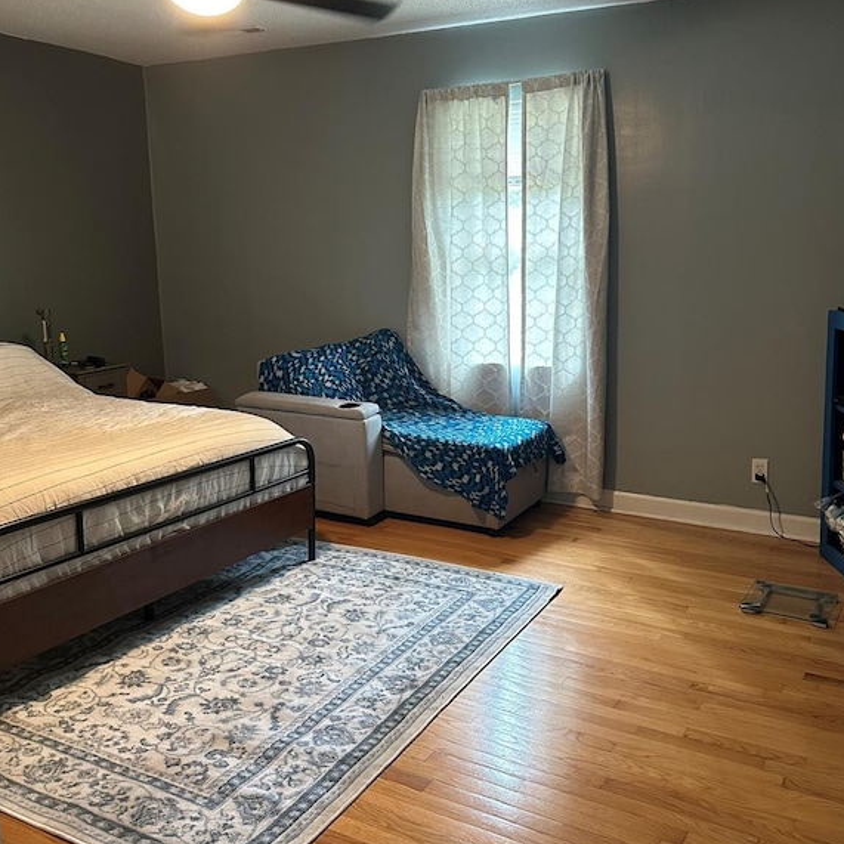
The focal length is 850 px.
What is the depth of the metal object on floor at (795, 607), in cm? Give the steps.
Endpoints: (744, 595), (838, 612)
True size ≈ 37.1 cm
Size in pixels = √((838 − 744)² + (612 − 595)²) = 96 px
Depth = focal length × true size ÷ size in pixels = 850 × 37.1 ÷ 96 = 328.5 cm
